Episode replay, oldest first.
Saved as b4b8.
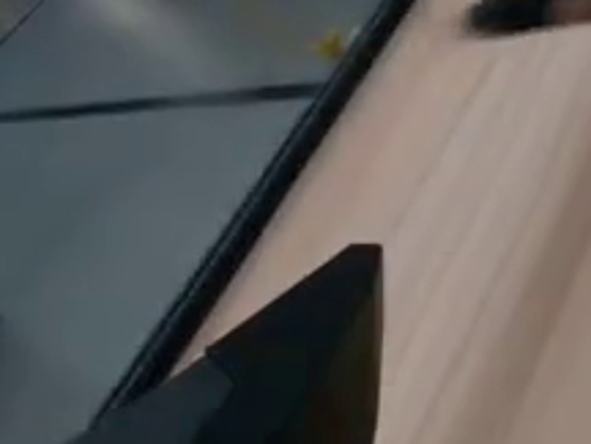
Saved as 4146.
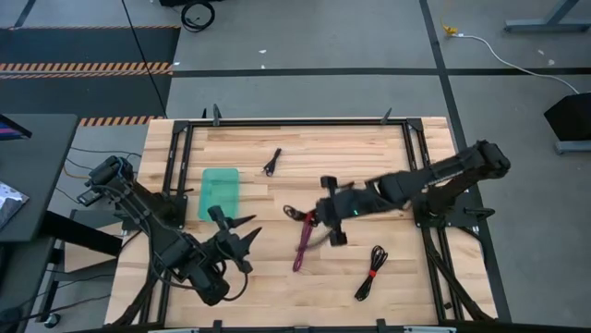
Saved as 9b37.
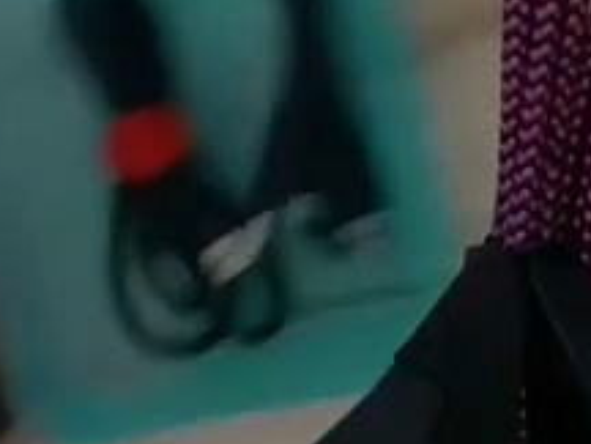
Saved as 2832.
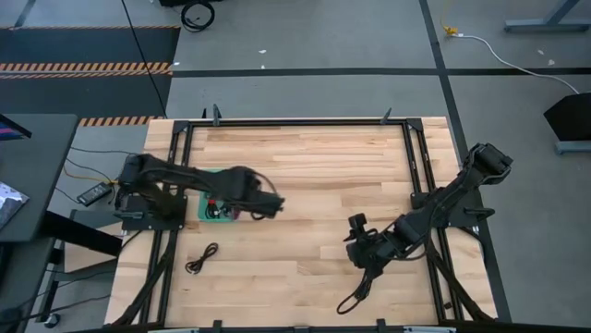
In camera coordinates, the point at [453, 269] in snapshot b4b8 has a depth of 20.6in.
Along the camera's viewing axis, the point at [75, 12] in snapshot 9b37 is 11.6in out.
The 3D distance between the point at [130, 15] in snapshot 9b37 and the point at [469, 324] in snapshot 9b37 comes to 9.4in.
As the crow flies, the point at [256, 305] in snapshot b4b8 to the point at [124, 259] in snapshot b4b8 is 90.7in.
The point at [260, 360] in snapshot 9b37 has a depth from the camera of 12.4in.
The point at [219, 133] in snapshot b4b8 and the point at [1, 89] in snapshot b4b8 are 88.2in apart.
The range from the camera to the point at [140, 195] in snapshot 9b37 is 11.7in.
